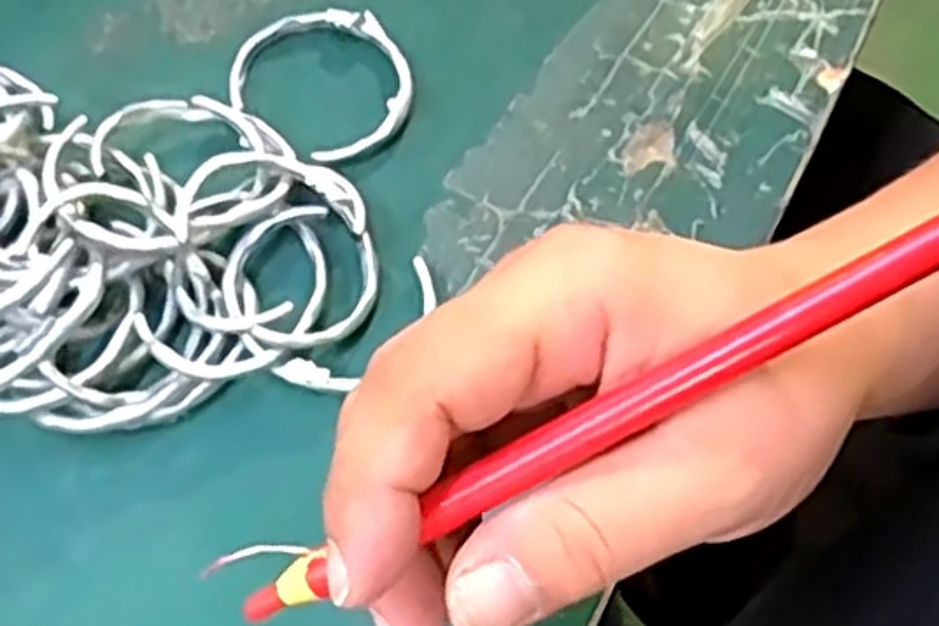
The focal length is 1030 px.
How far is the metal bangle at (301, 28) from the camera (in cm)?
36.3
